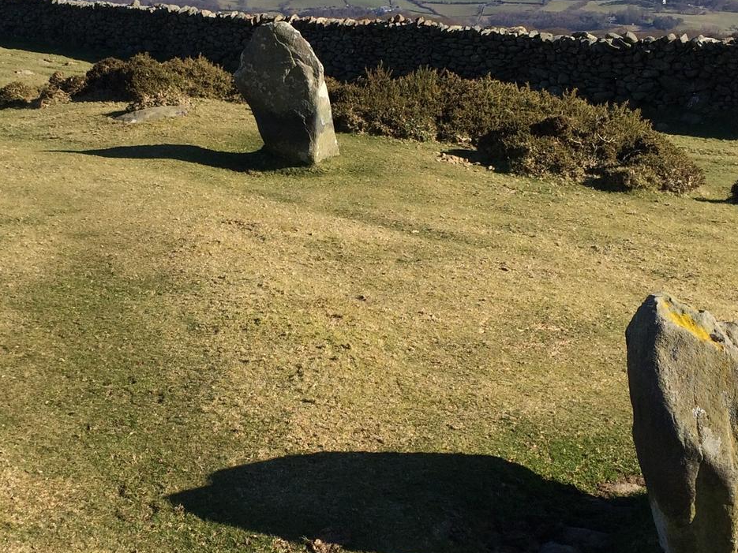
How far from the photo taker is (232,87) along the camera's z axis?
82.8 ft

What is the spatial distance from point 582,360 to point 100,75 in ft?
56.3

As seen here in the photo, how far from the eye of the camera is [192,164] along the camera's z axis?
18.8m

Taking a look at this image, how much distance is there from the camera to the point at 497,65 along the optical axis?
103 ft

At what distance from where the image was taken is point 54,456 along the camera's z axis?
860 cm

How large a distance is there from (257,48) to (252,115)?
16.4 feet

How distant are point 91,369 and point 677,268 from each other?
9014 mm

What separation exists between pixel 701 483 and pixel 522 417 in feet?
10.1

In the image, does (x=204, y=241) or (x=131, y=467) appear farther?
(x=204, y=241)

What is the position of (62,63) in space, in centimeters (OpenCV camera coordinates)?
(-1091, -760, 3400)

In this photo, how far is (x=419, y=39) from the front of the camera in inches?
1287

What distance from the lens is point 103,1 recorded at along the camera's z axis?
39929 millimetres

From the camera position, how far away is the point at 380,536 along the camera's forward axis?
7924 millimetres

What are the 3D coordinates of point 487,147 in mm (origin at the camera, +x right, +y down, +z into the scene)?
(2559, -2845, 21804)

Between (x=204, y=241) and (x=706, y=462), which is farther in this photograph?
(x=204, y=241)

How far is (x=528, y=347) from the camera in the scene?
11780 millimetres

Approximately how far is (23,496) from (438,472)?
11.9ft

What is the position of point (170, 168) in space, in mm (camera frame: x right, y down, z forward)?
(-3766, -2057, 18342)

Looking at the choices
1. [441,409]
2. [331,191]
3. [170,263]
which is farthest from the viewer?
[331,191]

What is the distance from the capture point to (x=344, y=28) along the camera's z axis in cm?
3390

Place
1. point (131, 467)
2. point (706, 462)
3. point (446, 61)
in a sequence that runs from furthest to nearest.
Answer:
1. point (446, 61)
2. point (131, 467)
3. point (706, 462)

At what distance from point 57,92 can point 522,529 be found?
1978 cm

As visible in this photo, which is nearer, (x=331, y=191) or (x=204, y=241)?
(x=204, y=241)
